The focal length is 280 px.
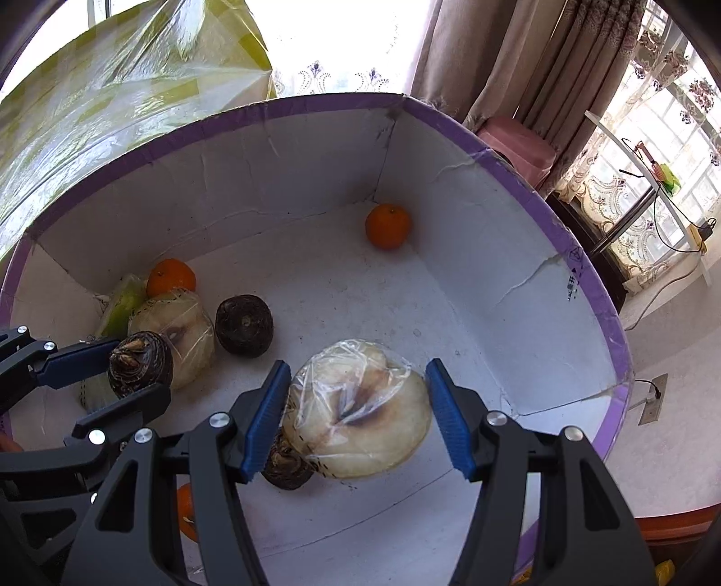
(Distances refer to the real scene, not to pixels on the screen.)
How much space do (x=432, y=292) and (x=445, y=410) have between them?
0.142 m

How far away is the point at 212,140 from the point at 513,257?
0.674 ft

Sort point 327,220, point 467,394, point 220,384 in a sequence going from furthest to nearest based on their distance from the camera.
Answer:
1. point 327,220
2. point 220,384
3. point 467,394

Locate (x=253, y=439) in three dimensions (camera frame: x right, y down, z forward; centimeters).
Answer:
(-3.2, 4.3, 7.1)

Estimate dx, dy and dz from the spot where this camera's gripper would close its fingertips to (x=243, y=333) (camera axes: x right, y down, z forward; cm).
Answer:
(-7.4, -1.3, 3.4)

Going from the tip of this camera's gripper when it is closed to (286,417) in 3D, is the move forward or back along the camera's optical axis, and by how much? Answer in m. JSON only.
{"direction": "back", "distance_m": 0.023}

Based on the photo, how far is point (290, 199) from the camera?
0.214 meters

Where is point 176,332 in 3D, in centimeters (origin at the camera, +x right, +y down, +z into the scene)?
(-11.6, 2.3, 14.7)

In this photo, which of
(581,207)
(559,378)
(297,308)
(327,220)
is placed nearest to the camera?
(559,378)

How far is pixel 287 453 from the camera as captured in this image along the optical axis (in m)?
0.133

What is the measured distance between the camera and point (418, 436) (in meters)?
0.099

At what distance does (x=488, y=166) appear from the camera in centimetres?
14.8

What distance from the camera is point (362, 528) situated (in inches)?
5.25

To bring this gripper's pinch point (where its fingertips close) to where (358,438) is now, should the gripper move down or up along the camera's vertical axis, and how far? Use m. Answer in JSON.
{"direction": "down", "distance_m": 0.018}

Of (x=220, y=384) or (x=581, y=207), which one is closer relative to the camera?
(x=220, y=384)

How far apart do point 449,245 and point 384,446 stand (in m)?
0.157

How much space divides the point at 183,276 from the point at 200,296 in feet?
0.085

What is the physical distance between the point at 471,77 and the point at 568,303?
0.896 m

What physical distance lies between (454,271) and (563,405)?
0.129 meters

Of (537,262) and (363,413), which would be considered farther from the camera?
(537,262)

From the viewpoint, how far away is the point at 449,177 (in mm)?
176

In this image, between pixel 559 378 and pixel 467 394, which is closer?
pixel 467 394

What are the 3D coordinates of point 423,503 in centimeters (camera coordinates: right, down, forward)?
(4.3, 13.9, 14.6)

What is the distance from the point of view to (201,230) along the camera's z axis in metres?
0.189

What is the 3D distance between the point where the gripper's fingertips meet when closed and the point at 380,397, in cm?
2.5

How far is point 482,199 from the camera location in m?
0.162

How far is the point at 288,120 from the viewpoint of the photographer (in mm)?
151
